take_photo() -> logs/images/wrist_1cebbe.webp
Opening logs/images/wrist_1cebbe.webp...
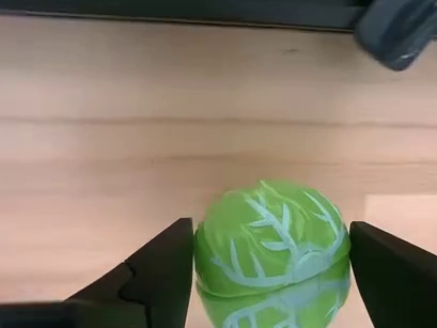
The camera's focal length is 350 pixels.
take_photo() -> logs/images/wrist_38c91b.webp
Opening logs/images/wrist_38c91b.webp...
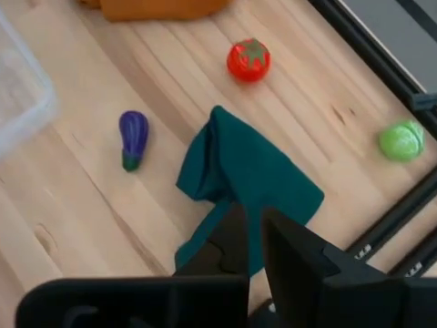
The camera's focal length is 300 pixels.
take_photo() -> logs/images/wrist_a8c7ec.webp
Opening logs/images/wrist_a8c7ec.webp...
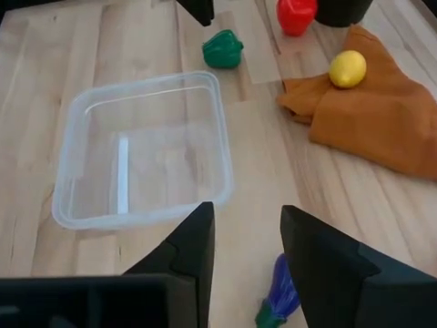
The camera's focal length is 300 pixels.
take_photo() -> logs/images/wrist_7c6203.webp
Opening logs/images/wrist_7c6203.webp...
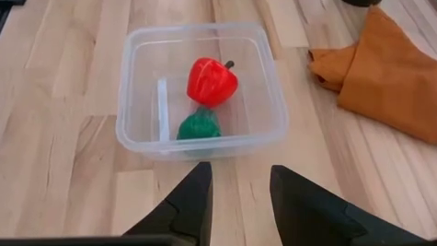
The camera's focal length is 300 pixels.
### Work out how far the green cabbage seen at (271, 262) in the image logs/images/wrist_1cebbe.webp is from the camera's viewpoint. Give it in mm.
87

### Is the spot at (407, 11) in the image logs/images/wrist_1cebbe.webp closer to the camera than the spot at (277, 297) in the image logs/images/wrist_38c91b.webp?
Nope

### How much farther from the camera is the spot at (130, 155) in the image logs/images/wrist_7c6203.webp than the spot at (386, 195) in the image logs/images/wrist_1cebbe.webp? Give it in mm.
193

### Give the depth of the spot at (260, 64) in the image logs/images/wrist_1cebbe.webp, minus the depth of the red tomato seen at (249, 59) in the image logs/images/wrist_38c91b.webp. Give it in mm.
-223

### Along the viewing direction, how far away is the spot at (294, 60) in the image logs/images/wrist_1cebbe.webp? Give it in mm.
135

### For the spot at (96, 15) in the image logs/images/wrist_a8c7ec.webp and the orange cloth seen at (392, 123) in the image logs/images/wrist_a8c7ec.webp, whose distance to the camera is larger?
spot at (96, 15) in the image logs/images/wrist_a8c7ec.webp

